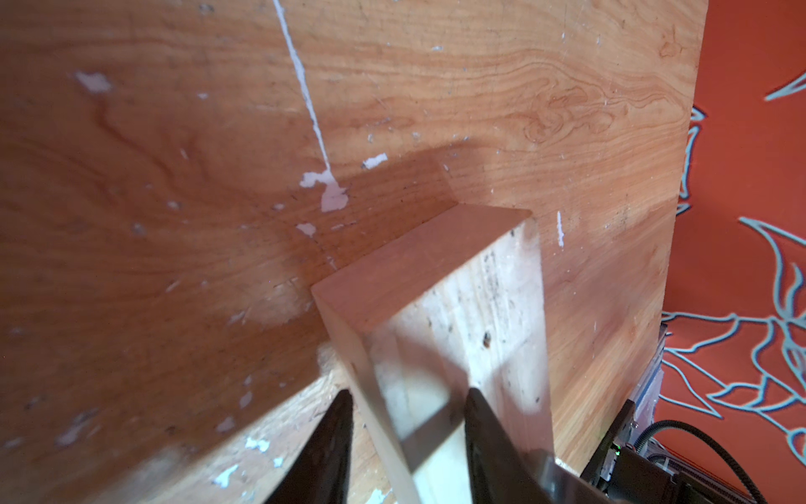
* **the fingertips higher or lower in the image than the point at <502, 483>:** higher
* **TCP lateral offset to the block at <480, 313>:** right 1 in
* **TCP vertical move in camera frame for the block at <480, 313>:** up
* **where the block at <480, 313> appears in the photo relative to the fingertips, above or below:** above
